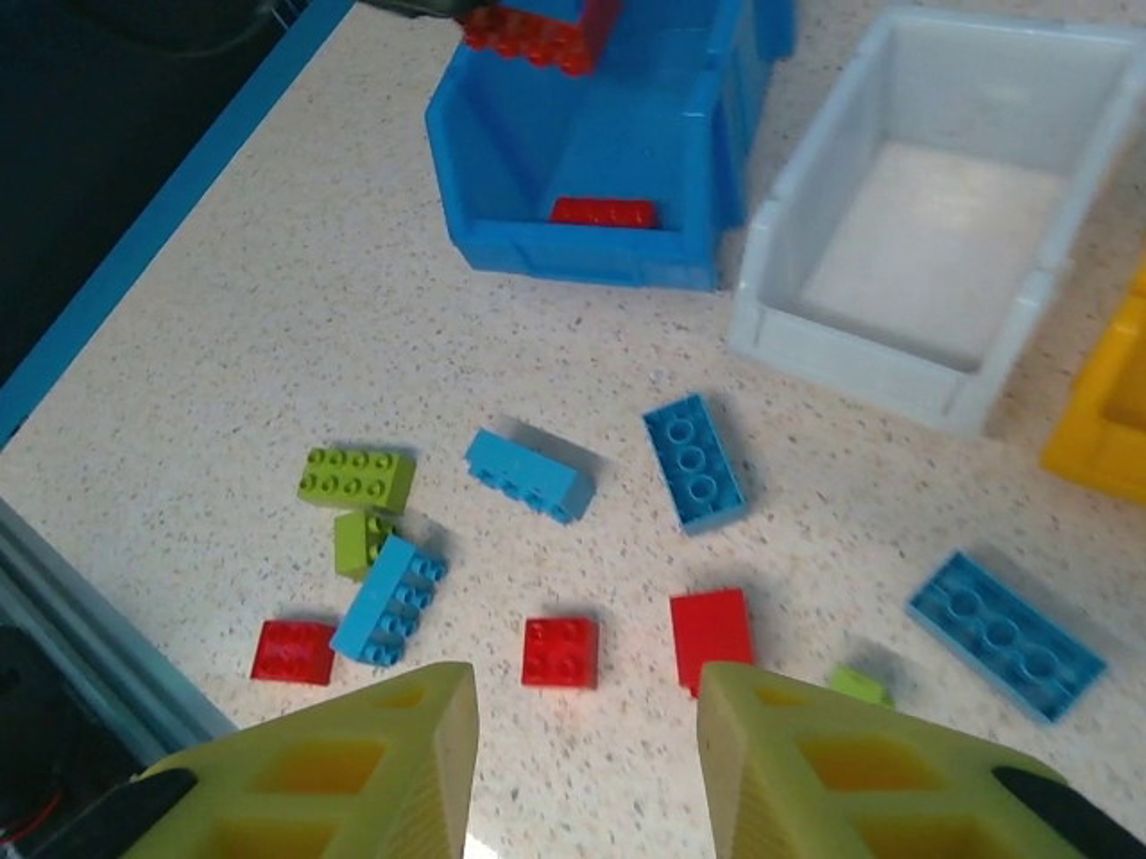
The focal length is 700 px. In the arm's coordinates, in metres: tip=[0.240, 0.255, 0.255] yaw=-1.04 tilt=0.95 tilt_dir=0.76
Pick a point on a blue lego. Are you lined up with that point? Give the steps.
Blue lego: at (1035, 663)
Where the gripper would land if it went straight down: (756, 754)
Error right in the image ≈ 0.110 m
Error up in the image ≈ 0.029 m
Image right, in the arm's axes = (cos(yaw), sin(yaw)) = (cos(-1.04), sin(-1.04)) = (0.506, -0.862)
Image up, in the arm's axes = (-sin(yaw), cos(yaw)) = (0.862, 0.506)
Move = error right × image right + error up × image up = 0.110 × (0.506, -0.862) + 0.029 × (0.862, 0.506) = (0.081, -0.080) m
Target = tip + move = (0.240, 0.255) + (0.081, -0.080) = (0.321, 0.175) m
Distance to move = √(0.081² + (-0.080)²) = 0.114 m
Lined up (within 0.02 m)? 0.114 ≥ 0.02, so no
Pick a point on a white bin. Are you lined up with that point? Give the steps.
White bin: at (905, 263)
Where the gripper would land if it went straight down: (756, 754)
Error right in the image ≈ 0.104 m
Error up in the image ≈ 0.232 m
Image right, in the arm's axes = (cos(yaw), sin(yaw)) = (cos(-1.04), sin(-1.04)) = (0.506, -0.862)
Image up, in the arm's axes = (-sin(yaw), cos(yaw)) = (0.862, 0.506)
Move = error right × image right + error up × image up = 0.104 × (0.506, -0.862) + 0.232 × (0.862, 0.506) = (0.253, 0.028) m
Target = tip + move = (0.240, 0.255) + (0.253, 0.028) = (0.493, 0.283) m
Distance to move = √(0.253² + 0.028²) = 0.255 m
Lined up (within 0.02 m)? 0.255 ≥ 0.02, so no
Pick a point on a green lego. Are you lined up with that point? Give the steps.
Green lego: at (360, 532)
Where the gripper would land if it went straight down: (756, 754)
Error right in the image ≈ -0.189 m
Error up in the image ≈ 0.109 m
Image right, in the arm's axes = (cos(yaw), sin(yaw)) = (cos(-1.04), sin(-1.04)) = (0.506, -0.862)
Image up, in the arm's axes = (-sin(yaw), cos(yaw)) = (0.862, 0.506)
Move = error right × image right + error up × image up = -0.189 × (0.506, -0.862) + 0.109 × (0.862, 0.506) = (-0.002, 0.218) m
Target = tip + move = (0.240, 0.255) + (-0.002, 0.218) = (0.238, 0.473) m
Distance to move = √((-0.002)² + 0.218²) = 0.218 m
Lined up (within 0.02 m)? 0.218 ≥ 0.02, so no
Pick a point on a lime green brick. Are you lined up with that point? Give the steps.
Lime green brick: at (341, 478)
Where the gripper would land if it went straight down: (756, 754)
Error right in the image ≈ -0.215 m
Error up in the image ≈ 0.147 m
Image right, in the arm's axes = (cos(yaw), sin(yaw)) = (cos(-1.04), sin(-1.04)) = (0.506, -0.862)
Image up, in the arm's axes = (-sin(yaw), cos(yaw)) = (0.862, 0.506)
Move = error right × image right + error up × image up = -0.215 × (0.506, -0.862) + 0.147 × (0.862, 0.506) = (0.018, 0.260) m
Target = tip + move = (0.240, 0.255) + (0.018, 0.260) = (0.258, 0.515) m
Distance to move = √(0.018² + 0.260²) = 0.261 m
Lined up (within 0.02 m)? 0.261 ≥ 0.02, so no
